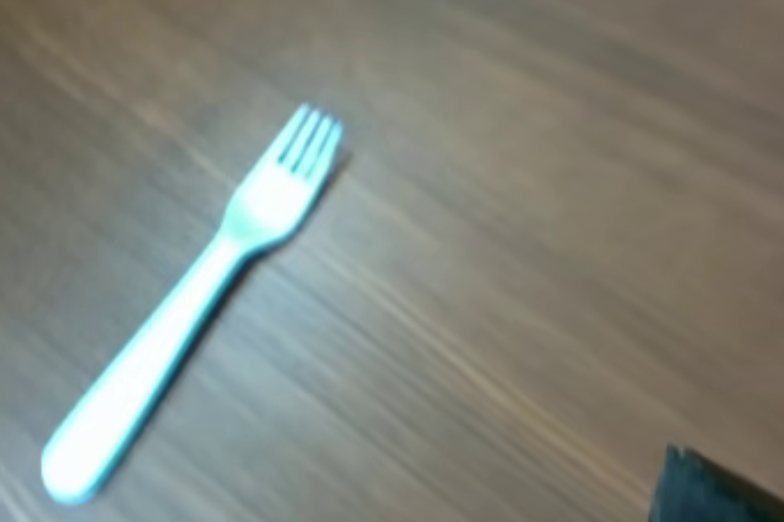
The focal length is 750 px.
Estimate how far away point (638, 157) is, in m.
0.261
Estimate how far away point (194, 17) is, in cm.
31.4
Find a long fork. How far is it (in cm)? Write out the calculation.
Location: (281, 187)
Endpoints: (51, 496), (335, 117)
Apparent size = √((335 − 51)² + (496 − 117)²) = 474 px
Real size ≈ 16.8 cm
Distance = focal length × real size ÷ apparent size = 750 × 16.8 ÷ 474 = 26.6 cm
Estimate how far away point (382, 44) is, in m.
0.293
